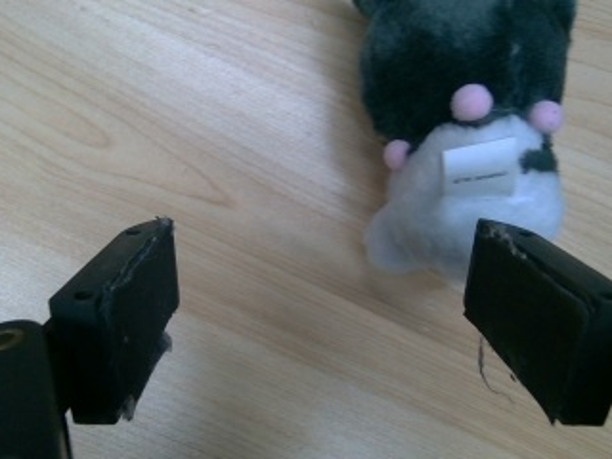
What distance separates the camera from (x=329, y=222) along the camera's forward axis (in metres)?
0.158

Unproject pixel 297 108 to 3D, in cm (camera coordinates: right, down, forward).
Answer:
(-0.3, -4.7, 16.1)

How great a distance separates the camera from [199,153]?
15.2 cm

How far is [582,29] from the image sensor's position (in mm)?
186

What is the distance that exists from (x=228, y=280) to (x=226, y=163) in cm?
4.3

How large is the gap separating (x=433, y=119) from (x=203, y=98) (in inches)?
3.29

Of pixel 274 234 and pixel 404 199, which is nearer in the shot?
pixel 404 199

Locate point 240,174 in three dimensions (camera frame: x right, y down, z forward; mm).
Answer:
(-25, -20, 154)

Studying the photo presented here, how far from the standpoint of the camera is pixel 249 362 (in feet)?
0.483

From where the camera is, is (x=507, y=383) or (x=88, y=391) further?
(x=507, y=383)

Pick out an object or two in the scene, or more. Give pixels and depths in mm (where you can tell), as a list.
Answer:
- white tag [480, 165]: 103 mm
- plush toy [458, 144]

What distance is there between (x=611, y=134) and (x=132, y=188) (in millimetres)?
198

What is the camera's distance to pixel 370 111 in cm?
14.3

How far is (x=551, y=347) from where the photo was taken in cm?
7.3

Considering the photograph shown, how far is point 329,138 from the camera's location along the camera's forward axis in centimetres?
16.1

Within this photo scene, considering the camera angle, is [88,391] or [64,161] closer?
[88,391]

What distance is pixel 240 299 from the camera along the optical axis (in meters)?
0.149

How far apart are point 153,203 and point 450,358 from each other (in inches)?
4.91
